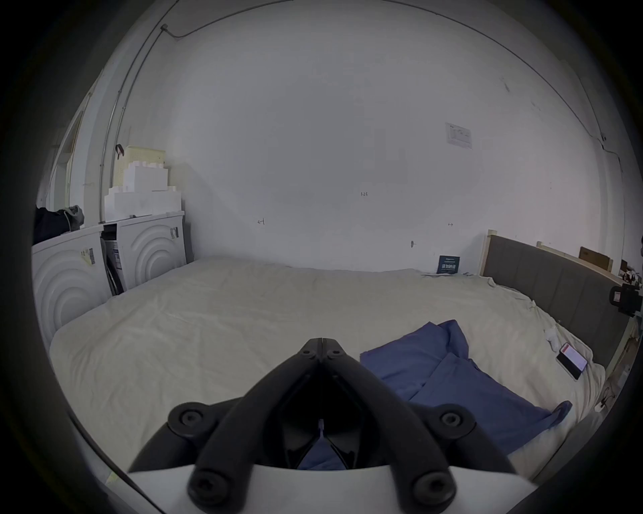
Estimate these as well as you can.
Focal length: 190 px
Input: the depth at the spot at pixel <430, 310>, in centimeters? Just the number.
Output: 65.0
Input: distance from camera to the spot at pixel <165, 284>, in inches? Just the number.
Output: 28.0
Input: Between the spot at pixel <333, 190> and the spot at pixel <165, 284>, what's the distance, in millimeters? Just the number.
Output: 1058
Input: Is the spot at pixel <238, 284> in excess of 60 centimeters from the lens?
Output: Yes.
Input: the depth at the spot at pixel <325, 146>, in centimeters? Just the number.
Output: 103.1
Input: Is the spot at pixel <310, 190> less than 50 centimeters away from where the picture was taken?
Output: No.
